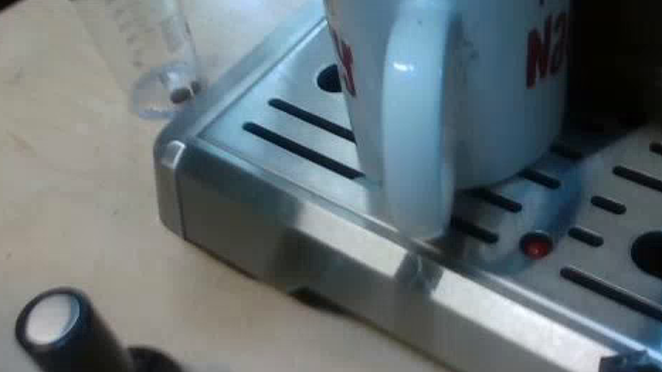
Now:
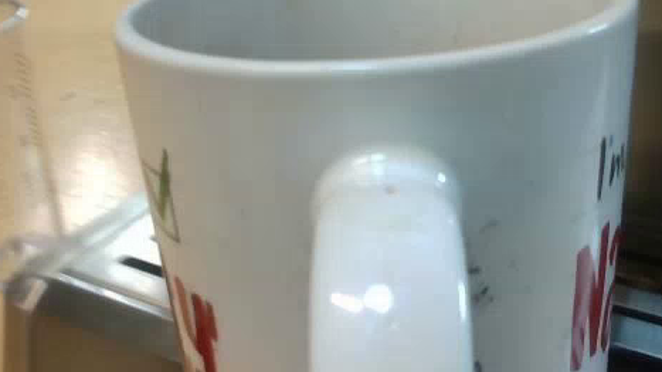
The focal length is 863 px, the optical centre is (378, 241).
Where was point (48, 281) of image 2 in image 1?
[189, 146]
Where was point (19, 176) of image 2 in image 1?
[157, 24]
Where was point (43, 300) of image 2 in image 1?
[185, 162]
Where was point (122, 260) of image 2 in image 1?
[247, 127]
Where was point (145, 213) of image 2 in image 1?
[265, 73]
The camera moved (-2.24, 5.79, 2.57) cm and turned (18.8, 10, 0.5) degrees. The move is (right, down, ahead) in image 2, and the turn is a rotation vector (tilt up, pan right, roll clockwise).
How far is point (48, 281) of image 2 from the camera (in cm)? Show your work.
Same point in image 1: (189, 146)
Lens distortion: small
Without the rotation = (189, 146) rotated by (-18.8, -10, -0.5) degrees = (17, 439)
Shift in y = 439 − 281 = 158 px
Pixels from centre = 439 − 241 = 198 px
Depth = (focal length × move down − pixels from centre × move ahead) / shift = (863 × 5.79 − 198 × 2.57) / 158 = (4996.77 − 508.86) / 158 = 4487.91 / 158 = 28.4 cm
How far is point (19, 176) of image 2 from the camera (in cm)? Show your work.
Same point in image 1: (157, 24)
Lens distortion: small
Without the rotation = (157, 24) rotated by (-18.8, -10, -0.5) degrees = (-6, 311)
Shift in y = 311 − 176 = 135 px
Pixels from centre = 311 − 241 = 70 px
Depth = (focal length × move down − pixels from centre × move ahead) / shift = (863 × 5.79 − 70 × 2.57) / 135 = (4996.77 − 179.9) / 135 = 4816.87 / 135 = 35.7 cm
